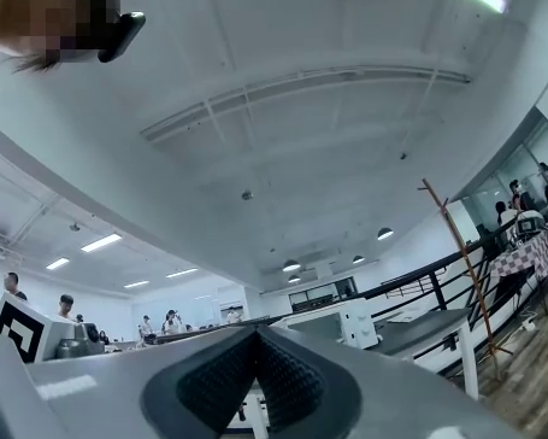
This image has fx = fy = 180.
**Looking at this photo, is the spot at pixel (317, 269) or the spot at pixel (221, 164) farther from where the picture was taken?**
spot at pixel (317, 269)

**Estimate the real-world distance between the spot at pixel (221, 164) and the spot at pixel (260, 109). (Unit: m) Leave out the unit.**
1.19

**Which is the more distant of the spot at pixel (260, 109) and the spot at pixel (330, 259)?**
spot at pixel (330, 259)

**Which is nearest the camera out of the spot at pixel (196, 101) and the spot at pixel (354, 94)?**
spot at pixel (196, 101)

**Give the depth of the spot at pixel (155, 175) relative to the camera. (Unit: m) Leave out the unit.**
2.22

